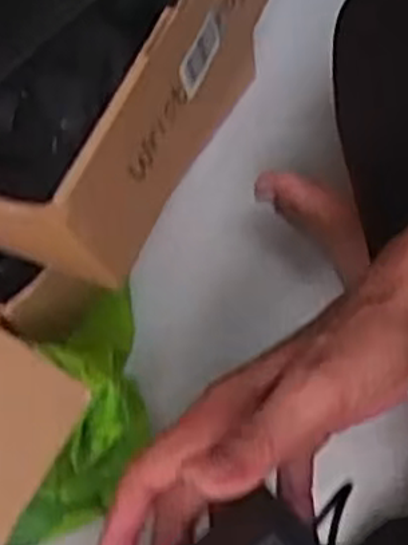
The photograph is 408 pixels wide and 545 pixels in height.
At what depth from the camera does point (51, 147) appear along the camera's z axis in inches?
20.44

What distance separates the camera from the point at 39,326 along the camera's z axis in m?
0.560

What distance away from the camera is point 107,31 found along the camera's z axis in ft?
1.655

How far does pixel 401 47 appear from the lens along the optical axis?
0.526 metres

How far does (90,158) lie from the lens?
433 mm

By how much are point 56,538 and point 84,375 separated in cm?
12.9

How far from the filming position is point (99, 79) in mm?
511

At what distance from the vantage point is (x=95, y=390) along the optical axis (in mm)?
477

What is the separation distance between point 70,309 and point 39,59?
14.8 cm

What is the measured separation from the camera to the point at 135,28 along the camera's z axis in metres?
0.510

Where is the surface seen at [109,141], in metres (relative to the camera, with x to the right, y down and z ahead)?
(-0.045, -0.062, 0.441)

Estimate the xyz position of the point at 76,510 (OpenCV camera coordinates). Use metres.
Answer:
(-0.068, 0.127, 0.539)

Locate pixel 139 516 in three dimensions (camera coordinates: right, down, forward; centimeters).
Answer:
(-2.4, 9.1, 37.6)

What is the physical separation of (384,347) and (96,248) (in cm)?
17.9

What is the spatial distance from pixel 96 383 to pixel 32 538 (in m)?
0.122

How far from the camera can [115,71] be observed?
1.680 ft
